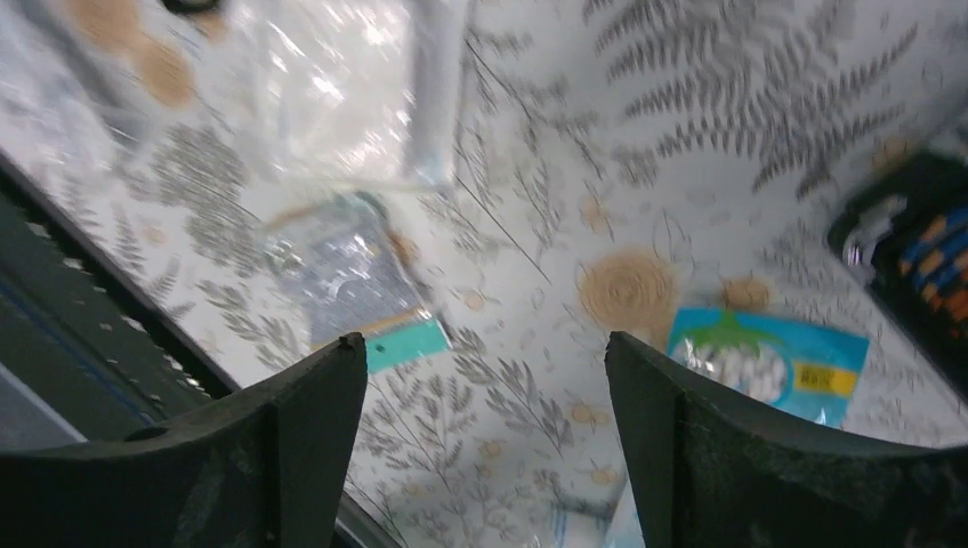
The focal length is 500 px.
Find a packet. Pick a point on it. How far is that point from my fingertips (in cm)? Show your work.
Where the fingertips would meet: at (485, 340), depth: about 14.9 cm
Packet: at (784, 360), depth: about 23.5 cm
Ahead = object depth - fingertip depth = 23.5 - 14.9 = 8.6 cm
Right of the fingertips: about 14.3 cm
Down from the fingertips: about 2.0 cm
Distance = sqrt(ahead^2 + right^2 + down^2) = sqrt(8.6^2 + 14.3^2 + 2.0^2) = 16.8 cm
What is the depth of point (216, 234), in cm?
27.4
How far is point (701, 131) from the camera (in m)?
0.21
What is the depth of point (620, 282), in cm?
24.4
